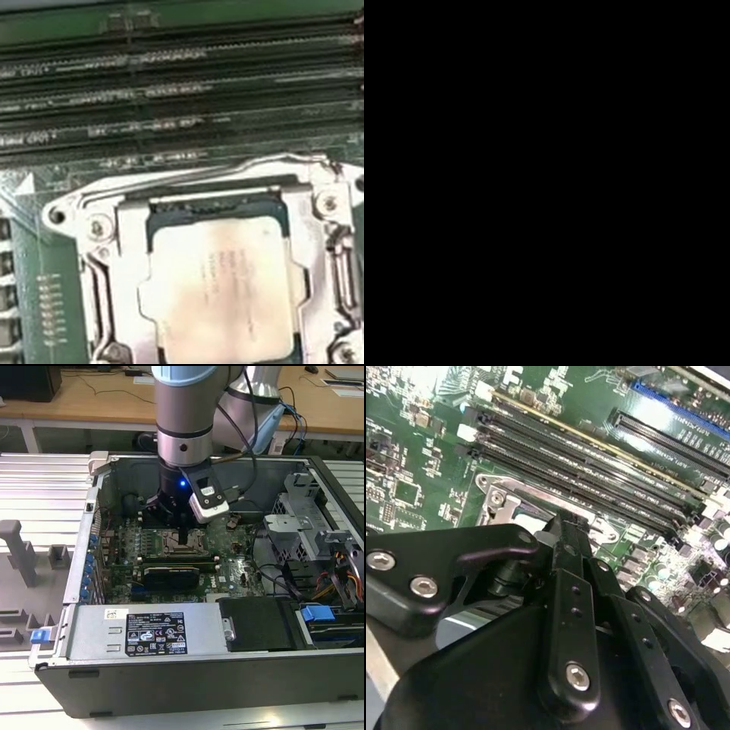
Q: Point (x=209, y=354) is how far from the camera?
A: Around 0.196 m
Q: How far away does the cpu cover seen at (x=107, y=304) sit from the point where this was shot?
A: Around 0.199 m
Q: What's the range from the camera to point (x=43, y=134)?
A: Around 0.205 m
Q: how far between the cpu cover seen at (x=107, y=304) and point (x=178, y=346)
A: Around 0.024 m
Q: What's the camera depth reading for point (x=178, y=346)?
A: Around 0.196 m
